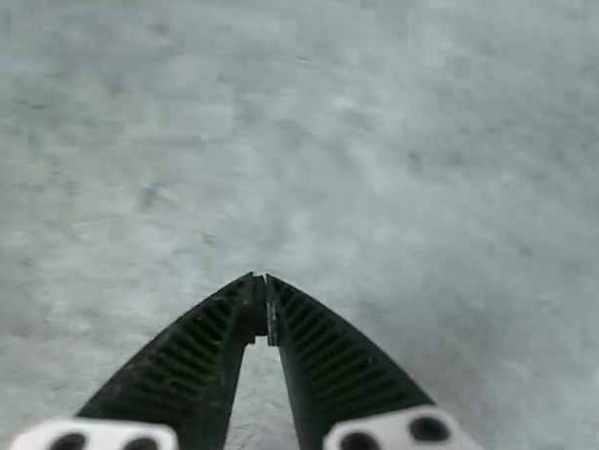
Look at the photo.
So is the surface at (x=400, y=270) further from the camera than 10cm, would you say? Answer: Yes
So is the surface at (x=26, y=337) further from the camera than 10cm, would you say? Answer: Yes
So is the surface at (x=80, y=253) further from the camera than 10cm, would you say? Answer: Yes
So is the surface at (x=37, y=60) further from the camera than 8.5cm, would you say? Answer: Yes
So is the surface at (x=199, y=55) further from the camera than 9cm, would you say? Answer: Yes
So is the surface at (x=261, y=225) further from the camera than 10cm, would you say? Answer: Yes
